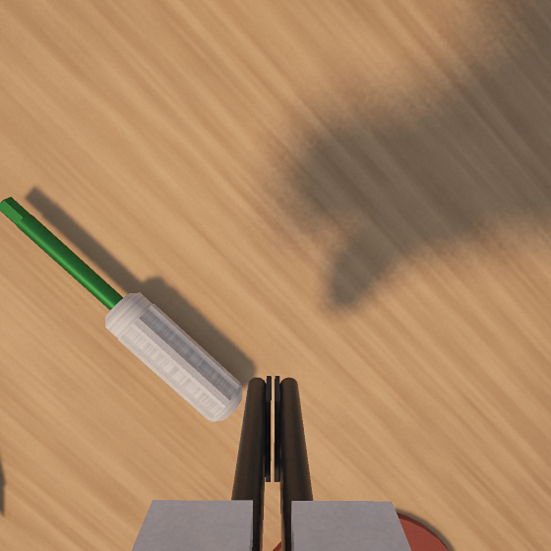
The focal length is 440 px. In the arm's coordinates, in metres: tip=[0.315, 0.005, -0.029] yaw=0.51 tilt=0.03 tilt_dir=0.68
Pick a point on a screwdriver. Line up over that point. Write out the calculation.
Screwdriver: pixel (144, 329)
Spot straight below the gripper: (269, 347)
Gap right in the image ≈ -0.049 m
Gap up in the image ≈ 0.015 m
Image right, in the arm's axes = (cos(yaw), sin(yaw)) = (cos(0.51), sin(0.51)) = (0.873, 0.488)
Image up, in the arm's axes = (-sin(yaw), cos(yaw)) = (-0.488, 0.873)
Move = gap right × image right + gap up × image up = -0.049 × (0.873, 0.488) + 0.015 × (-0.488, 0.873) = (-0.050, -0.011) m
Target = tip + move = (0.315, 0.005) + (-0.050, -0.011) = (0.265, -0.006) m
Length of the move = √((-0.050)² + (-0.011)²) = 0.051 m
Lined up already (within 0.02 m)? 0.051 ≥ 0.02, so no
